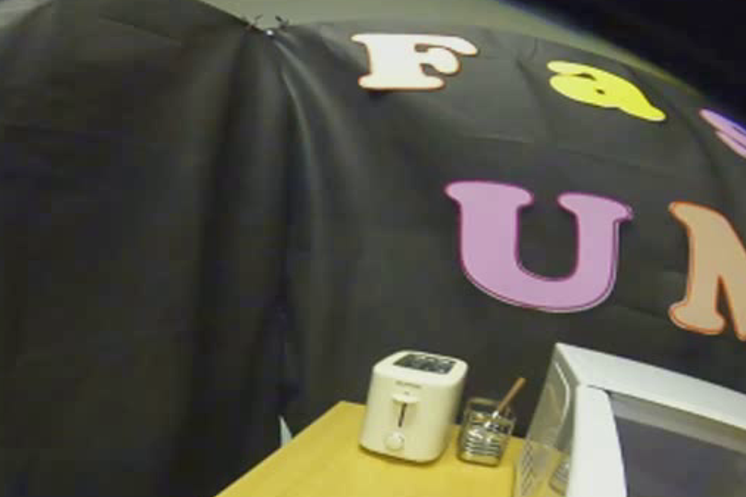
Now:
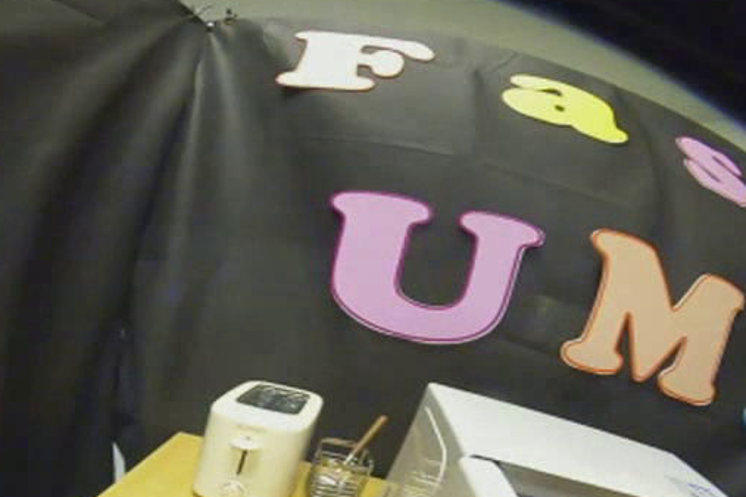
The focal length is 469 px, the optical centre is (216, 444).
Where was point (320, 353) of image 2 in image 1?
[461, 324]
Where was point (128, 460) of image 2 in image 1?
[293, 429]
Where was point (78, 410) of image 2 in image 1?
[252, 381]
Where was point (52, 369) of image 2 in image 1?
[228, 347]
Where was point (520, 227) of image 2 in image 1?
[609, 204]
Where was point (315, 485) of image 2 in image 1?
[466, 440]
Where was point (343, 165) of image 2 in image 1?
[443, 158]
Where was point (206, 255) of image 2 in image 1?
[349, 243]
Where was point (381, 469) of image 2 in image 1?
[522, 426]
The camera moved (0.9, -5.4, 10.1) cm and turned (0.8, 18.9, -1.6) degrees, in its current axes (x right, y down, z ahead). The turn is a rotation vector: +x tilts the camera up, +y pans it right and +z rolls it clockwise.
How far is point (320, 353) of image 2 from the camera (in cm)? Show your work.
Same point in image 1: (461, 324)
Lens distortion: too large to triangulate
Estimated depth ≈ 71.9 cm
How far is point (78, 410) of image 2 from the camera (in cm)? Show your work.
Same point in image 1: (252, 381)
Lens distortion: too large to triangulate
Estimated depth ≈ 73.6 cm
